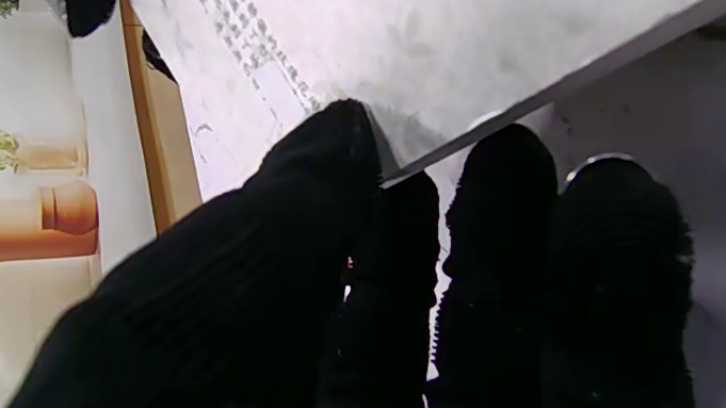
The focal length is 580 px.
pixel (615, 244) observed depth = 80 millimetres
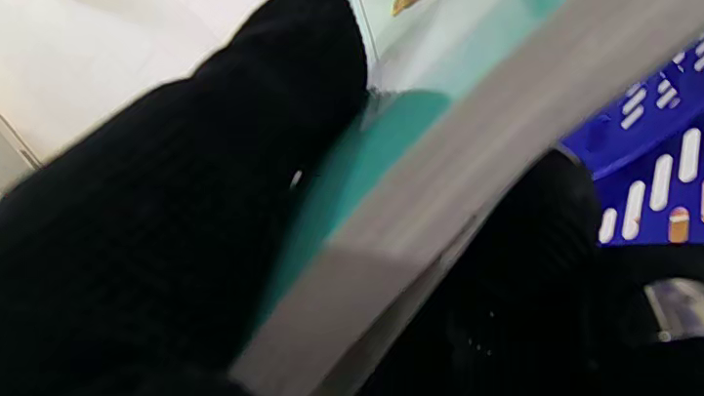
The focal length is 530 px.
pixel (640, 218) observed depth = 305 millimetres
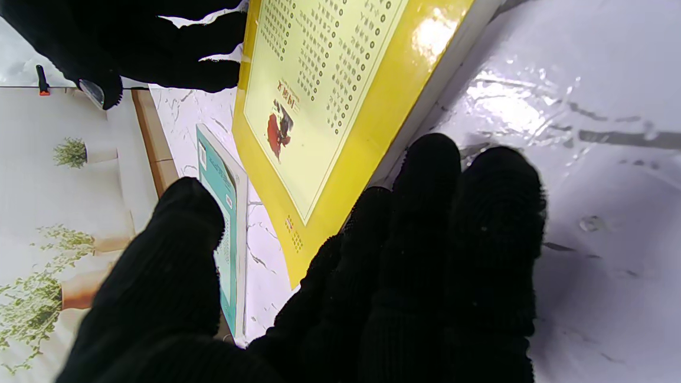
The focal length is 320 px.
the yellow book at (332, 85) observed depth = 133 millimetres
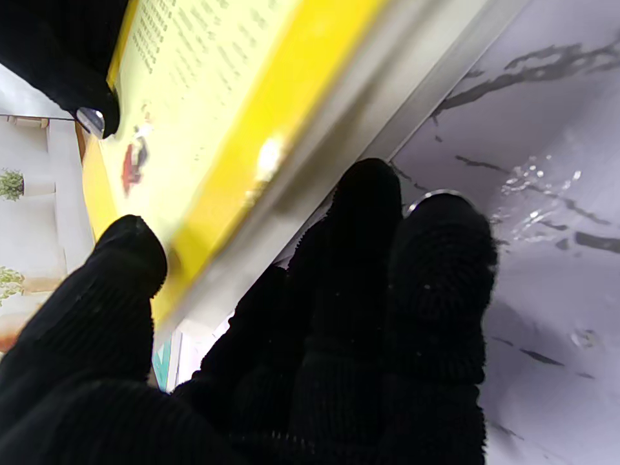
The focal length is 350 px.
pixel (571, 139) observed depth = 80 millimetres
